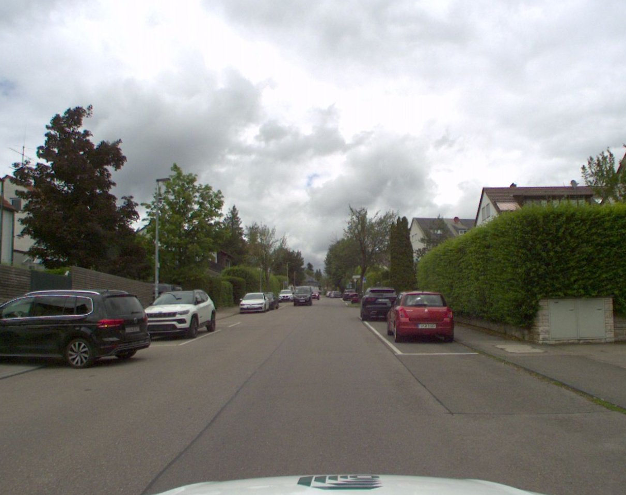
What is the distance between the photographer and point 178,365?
10.6 m

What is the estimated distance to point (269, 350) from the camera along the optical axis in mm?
12679

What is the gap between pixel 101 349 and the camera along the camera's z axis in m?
10.6

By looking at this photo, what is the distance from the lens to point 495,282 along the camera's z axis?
48.0 feet

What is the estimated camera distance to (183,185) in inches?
1510

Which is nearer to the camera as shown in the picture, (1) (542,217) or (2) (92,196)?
(1) (542,217)

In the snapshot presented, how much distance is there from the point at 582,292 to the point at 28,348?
1352cm

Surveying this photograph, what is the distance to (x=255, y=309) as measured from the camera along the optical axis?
34.7m

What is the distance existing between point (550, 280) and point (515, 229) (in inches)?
64.5

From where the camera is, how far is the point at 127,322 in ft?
35.9

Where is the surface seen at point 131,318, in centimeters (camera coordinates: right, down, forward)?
(-396, 156, 1103)

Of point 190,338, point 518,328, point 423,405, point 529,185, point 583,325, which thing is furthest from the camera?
point 529,185

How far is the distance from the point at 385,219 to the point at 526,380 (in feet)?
126

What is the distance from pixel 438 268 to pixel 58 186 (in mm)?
25562

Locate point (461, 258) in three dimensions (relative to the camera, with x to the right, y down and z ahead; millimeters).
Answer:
(5583, 422, 18543)

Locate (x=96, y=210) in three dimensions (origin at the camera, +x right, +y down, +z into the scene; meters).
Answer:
(-13.11, -2.12, 31.22)

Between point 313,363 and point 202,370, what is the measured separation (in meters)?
2.25

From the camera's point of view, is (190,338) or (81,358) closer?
(81,358)

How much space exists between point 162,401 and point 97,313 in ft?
14.2

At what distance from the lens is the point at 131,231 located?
33.7m

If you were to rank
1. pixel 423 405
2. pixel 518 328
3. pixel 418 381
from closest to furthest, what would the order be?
pixel 423 405
pixel 418 381
pixel 518 328

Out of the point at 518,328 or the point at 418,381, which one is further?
the point at 518,328

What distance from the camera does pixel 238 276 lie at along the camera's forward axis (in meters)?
49.6
